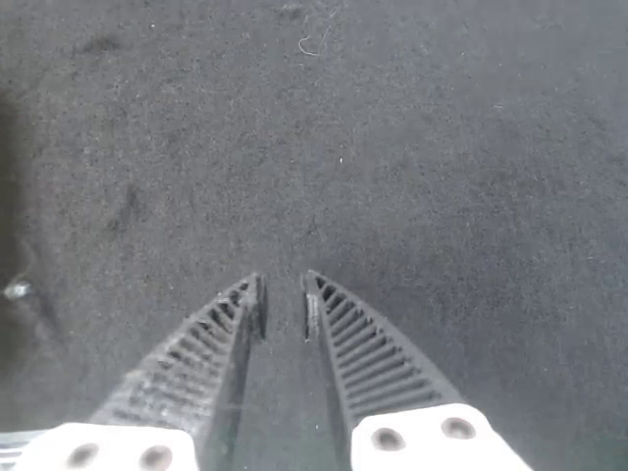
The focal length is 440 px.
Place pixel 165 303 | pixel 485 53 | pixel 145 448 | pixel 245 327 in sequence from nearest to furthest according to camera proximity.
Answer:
1. pixel 145 448
2. pixel 245 327
3. pixel 165 303
4. pixel 485 53

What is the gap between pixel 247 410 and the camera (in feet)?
0.538

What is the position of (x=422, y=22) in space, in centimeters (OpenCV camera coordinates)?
(5.6, -10.1, 21.8)

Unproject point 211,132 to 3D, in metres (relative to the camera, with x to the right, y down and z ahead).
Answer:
(-0.042, -0.042, 0.192)

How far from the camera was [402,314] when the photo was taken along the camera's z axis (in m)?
0.176

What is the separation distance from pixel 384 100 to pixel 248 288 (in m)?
0.121

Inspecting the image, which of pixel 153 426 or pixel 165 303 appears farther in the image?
pixel 165 303

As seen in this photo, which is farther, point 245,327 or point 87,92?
point 87,92

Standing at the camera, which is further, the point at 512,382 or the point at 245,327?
the point at 512,382

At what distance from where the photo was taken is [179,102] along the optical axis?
0.195 metres

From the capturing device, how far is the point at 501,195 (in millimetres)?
194

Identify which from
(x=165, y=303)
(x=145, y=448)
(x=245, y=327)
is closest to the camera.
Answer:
(x=145, y=448)

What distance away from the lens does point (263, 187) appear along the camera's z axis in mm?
187

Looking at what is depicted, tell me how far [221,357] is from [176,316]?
7.8 centimetres

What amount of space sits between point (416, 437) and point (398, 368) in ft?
0.062

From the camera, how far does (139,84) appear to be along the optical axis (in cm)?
19.7

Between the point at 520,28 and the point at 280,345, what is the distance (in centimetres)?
19.1

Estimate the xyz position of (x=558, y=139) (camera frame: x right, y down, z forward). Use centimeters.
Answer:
(11.4, -4.1, 20.4)

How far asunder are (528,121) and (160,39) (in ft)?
0.566

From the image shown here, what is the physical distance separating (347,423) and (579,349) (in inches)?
5.43

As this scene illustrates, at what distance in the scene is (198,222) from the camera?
0.181m

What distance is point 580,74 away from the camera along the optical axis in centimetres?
21.6

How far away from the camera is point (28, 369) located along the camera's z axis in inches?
6.35
